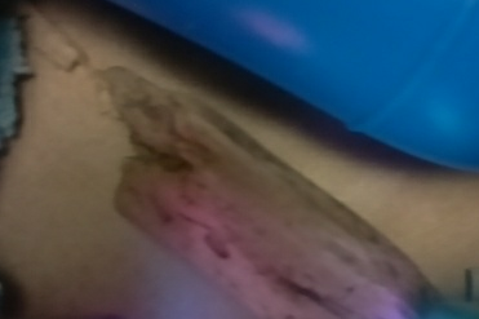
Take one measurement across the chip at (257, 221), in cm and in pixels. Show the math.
Real size ≈ 1.9 cm
Edges: (214, 277), (296, 173)
Size in the image = √((296 − 214)² + (277 − 173)²) = 132 px
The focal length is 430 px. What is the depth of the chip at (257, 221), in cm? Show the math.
Distance = focal length × real size / size in the image = 430 × 1.9 / 132 = 6.2 cm
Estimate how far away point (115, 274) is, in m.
0.069
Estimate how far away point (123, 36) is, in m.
0.065
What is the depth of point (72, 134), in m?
0.066
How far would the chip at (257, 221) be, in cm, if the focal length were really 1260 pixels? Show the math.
Distance = focal length × real size / size in the image = 1260 × 1.9 / 132 = 18.1 cm
